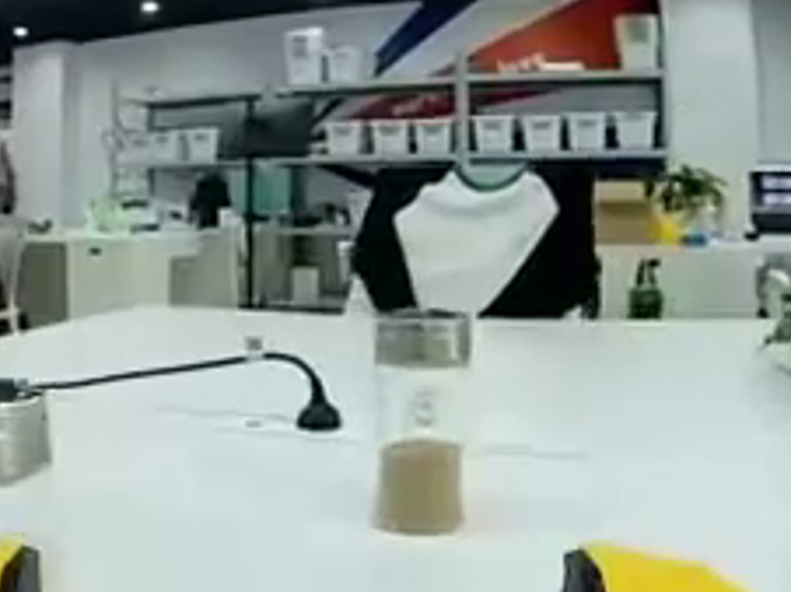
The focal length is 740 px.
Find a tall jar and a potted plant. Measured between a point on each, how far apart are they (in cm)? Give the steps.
Tall jar: pixel (421, 345), depth ≈ 39.0 cm
Potted plant: pixel (694, 190), depth ≈ 284.3 cm
Offset across the image ≈ 163.3 cm
Depth offset = 284.3 - 39.0 = 245.3 cm
Total distance = √(offset across the image² + depth offset²) = √(163.3² + 245.3²) = 294.7 cm
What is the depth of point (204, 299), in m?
4.36
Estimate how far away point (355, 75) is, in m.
5.64
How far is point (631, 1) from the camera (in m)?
4.96
